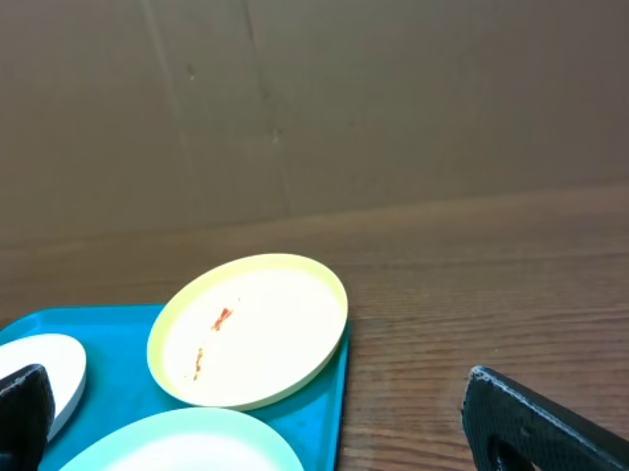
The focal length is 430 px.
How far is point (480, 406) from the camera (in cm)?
8.8
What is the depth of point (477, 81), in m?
0.505
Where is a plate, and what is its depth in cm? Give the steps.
Location: (246, 332)
Opposite edges: (154, 380), (342, 286)
Apparent size = √((342 − 154)² + (380 − 286)²) = 210 px
Actual size ≈ 17.9 cm
Distance = focal length × actual size ÷ apparent size = 430 × 17.9 ÷ 210 = 36.7 cm
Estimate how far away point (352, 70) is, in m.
0.538
